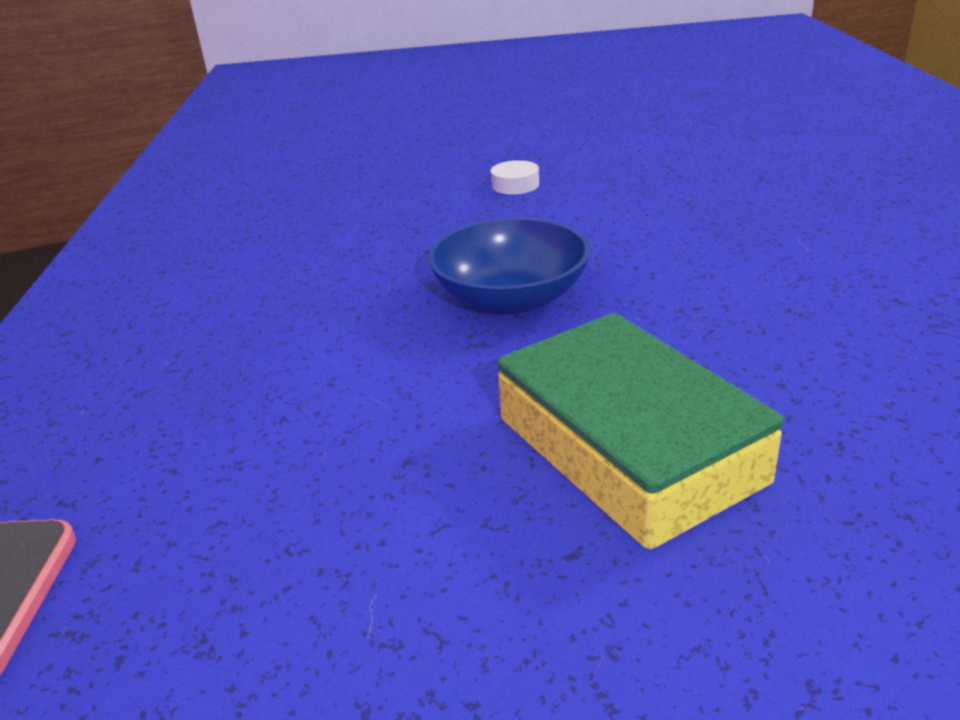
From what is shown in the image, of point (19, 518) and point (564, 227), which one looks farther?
point (564, 227)

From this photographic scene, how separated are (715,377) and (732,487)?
47 millimetres

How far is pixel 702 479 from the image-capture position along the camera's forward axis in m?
0.304

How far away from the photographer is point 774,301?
0.454m

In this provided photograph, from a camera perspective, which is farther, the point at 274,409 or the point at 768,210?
the point at 768,210

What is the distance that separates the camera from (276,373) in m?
0.428

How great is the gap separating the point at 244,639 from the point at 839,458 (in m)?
0.242

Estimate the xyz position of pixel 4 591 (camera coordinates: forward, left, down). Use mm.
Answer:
(303, 172, 84)

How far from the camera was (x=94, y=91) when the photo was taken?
2577 millimetres

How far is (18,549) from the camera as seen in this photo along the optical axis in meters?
0.321

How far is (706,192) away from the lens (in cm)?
58.7

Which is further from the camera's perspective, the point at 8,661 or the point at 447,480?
the point at 447,480

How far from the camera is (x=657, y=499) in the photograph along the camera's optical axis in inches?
11.59

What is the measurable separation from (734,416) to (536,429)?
0.265 feet

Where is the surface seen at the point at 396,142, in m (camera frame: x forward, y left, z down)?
(0.728, 0.072, -0.189)

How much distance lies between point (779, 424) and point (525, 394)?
0.331 ft

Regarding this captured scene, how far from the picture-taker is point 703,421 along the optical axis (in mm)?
317
